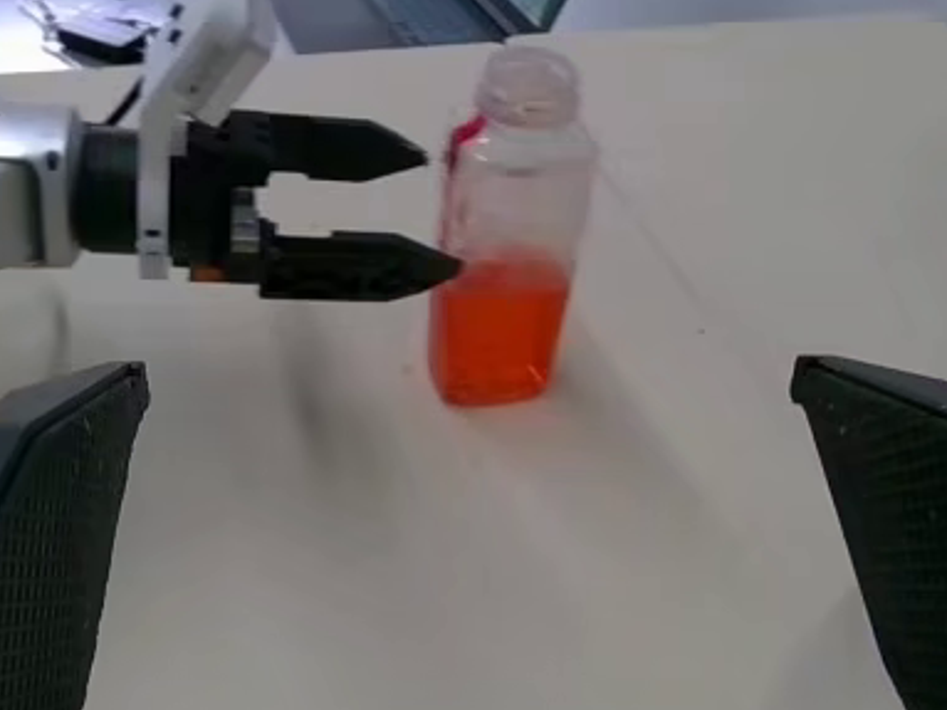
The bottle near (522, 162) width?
around 57mm
